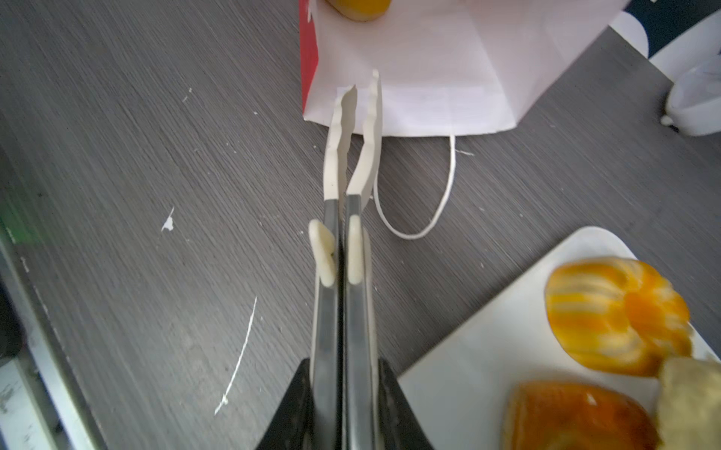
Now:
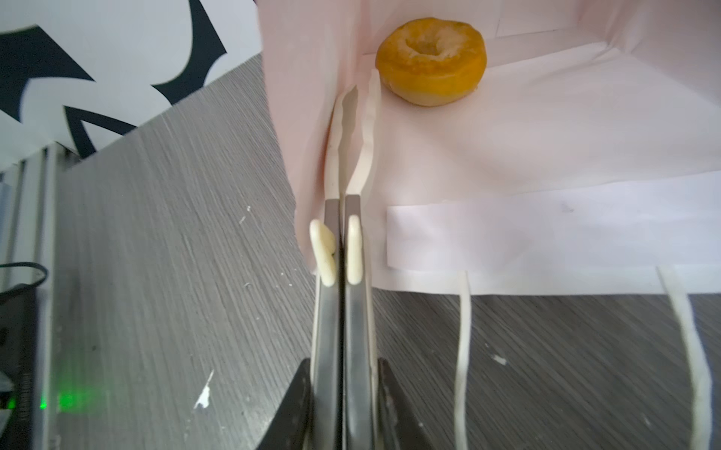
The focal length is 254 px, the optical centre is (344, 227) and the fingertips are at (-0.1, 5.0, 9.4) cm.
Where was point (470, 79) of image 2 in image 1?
[382, 4]
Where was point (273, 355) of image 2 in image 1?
[224, 196]
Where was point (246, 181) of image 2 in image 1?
[183, 65]
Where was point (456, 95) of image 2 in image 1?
[372, 15]
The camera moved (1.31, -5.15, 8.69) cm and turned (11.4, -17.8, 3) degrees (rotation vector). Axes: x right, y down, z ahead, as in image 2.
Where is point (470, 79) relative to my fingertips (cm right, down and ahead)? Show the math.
Same point in image 1: (382, 4)
Lens distortion: small, but non-square pixels can throw off triangulation
Depth by eye ≈ 19.3 cm
Right of the camera ≈ 9.6 cm
Down from the camera ≈ -10.6 cm
From the fingertips = (right, down, depth) − fingertips = (9.6, -10.6, 19.3) − (-0.1, 5.0, 9.4) = (9.7, -15.6, 9.9) cm
Is that point where the fingertips would close? no
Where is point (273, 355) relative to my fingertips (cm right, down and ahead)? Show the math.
Same point in image 1: (224, 196)
Lens distortion: small, but non-square pixels can throw off triangulation
Depth by eye ≈ 16.3 cm
Right of the camera ≈ -4.6 cm
Down from the camera ≈ 7.7 cm
From the fingertips = (right, down, depth) − fingertips = (-4.6, 7.7, 16.3) − (-0.1, 5.0, 9.4) = (-4.5, 2.7, 6.9) cm
Is that point where the fingertips would close? no
